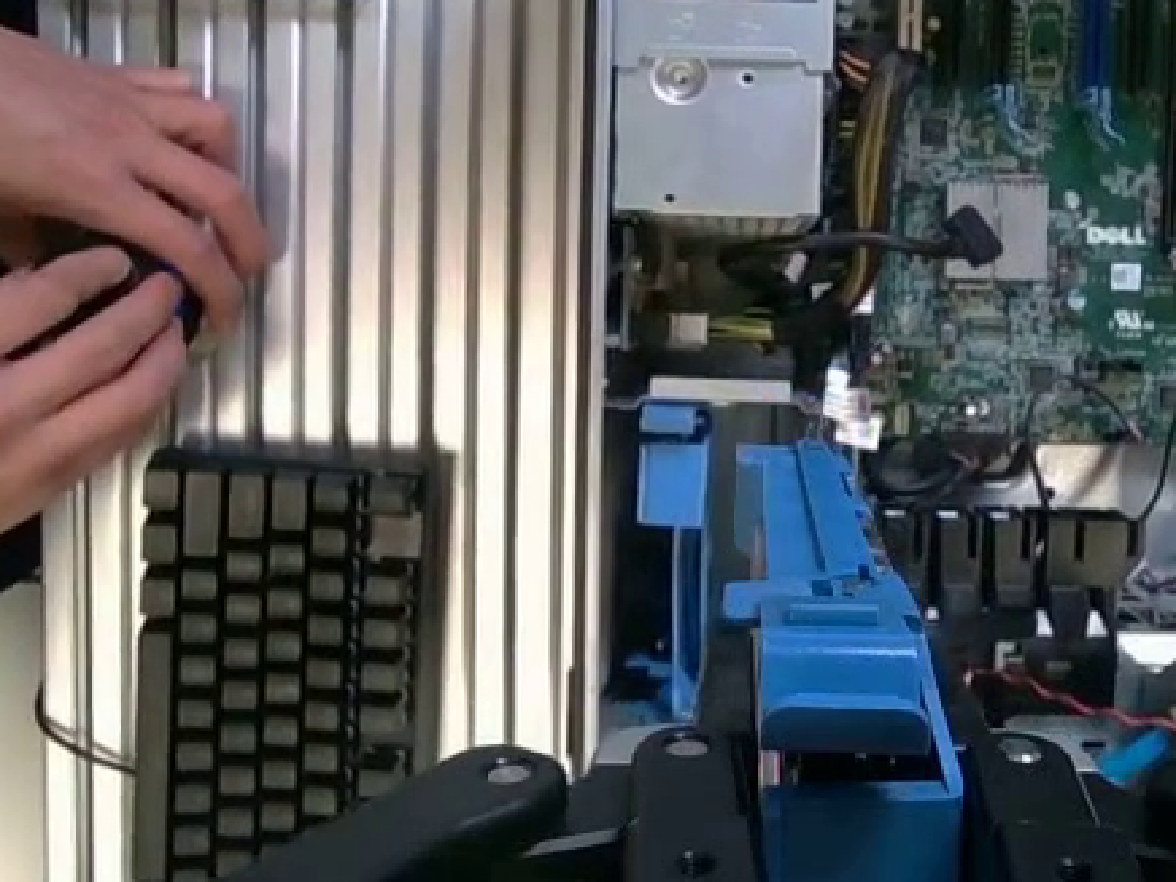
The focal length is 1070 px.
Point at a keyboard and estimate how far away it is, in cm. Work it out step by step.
Position in the image: (289, 567)
Endpoints: (139, 683), (414, 696)
Span in the image = sqrt((414 - 139)**2 + (696 - 683)**2) = 275 px
Actual span ~ 12.2 cm
Distance from the camera = focal length * actual span / span in the image = 1070 * 12.2 / 275 = 47.5 cm
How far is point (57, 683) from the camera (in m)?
0.499
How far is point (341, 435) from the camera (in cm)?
49.4
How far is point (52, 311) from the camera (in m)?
0.412
